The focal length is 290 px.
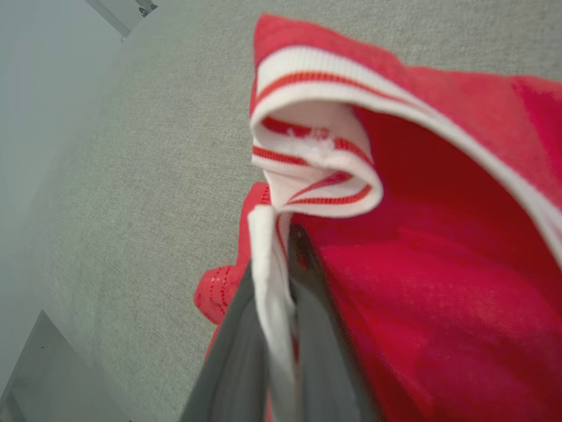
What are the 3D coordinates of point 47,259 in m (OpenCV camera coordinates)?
(-0.253, 0.053, 0.299)

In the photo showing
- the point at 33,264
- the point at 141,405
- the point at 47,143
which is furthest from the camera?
the point at 47,143

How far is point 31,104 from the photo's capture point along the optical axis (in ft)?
2.281

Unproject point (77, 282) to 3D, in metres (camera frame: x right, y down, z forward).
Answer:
(-0.188, 0.067, 0.257)

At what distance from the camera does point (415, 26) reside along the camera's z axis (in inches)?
7.01

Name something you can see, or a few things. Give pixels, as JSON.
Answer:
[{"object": "white cloth", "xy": [272, 311]}]

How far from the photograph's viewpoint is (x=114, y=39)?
0.830m

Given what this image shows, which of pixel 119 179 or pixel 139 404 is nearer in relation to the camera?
pixel 139 404

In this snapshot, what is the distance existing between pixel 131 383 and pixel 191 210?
125 millimetres

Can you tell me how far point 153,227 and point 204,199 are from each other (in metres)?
0.053

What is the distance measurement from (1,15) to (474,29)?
37.50 inches

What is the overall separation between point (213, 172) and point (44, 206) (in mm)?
284

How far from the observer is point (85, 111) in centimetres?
40.2

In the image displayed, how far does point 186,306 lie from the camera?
18.2 cm

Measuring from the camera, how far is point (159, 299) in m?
0.196

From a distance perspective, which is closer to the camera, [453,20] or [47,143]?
[453,20]

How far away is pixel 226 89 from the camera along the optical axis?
242 mm

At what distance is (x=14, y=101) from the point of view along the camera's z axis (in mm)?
666
